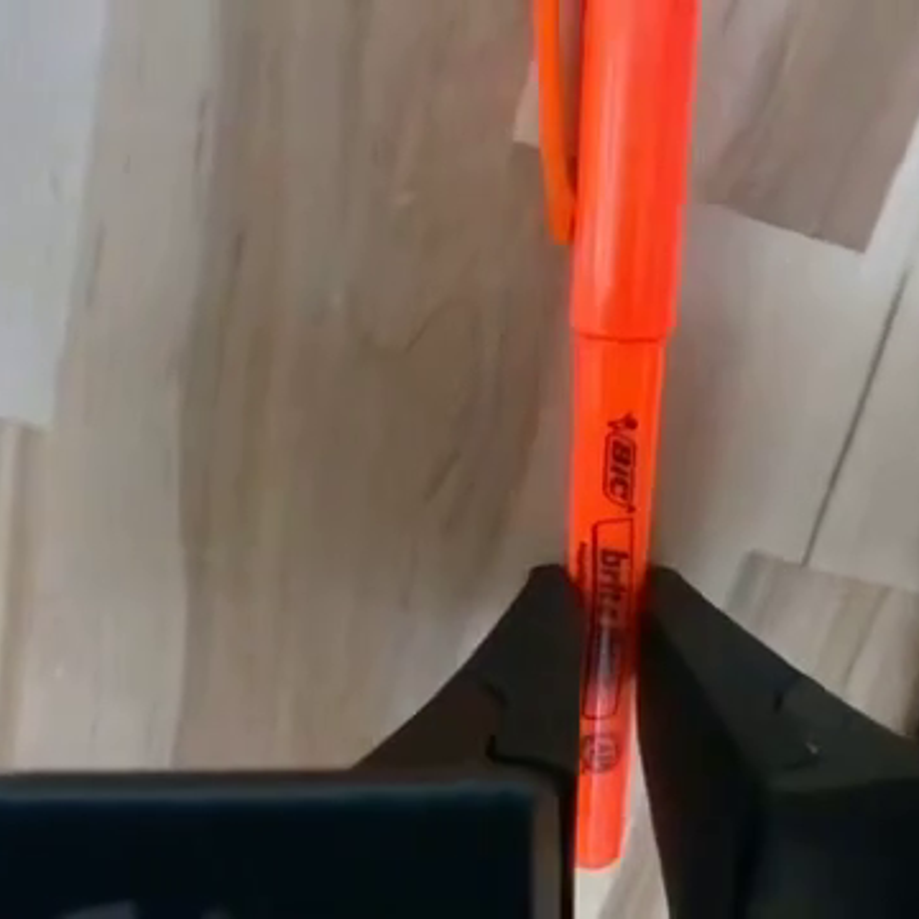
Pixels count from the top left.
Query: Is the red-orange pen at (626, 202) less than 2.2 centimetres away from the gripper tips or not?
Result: no
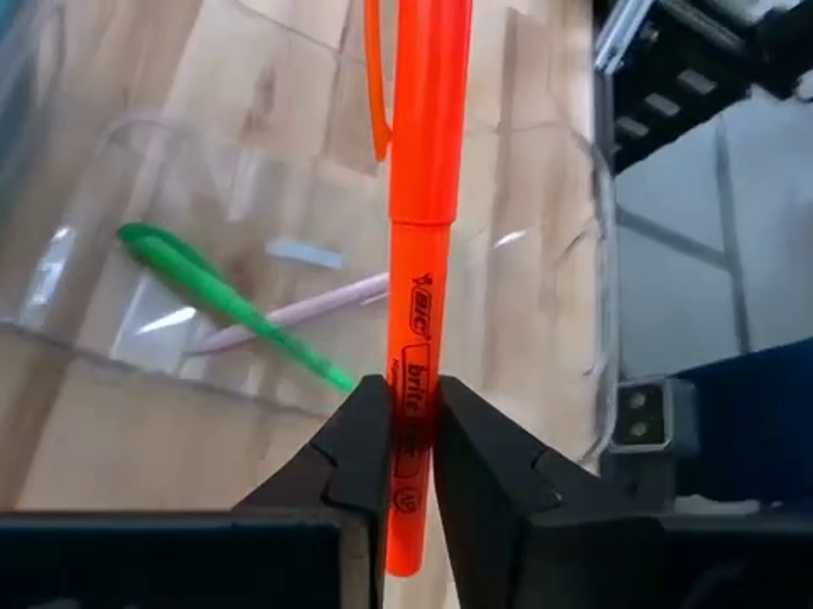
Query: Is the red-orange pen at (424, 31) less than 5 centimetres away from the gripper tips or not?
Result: no
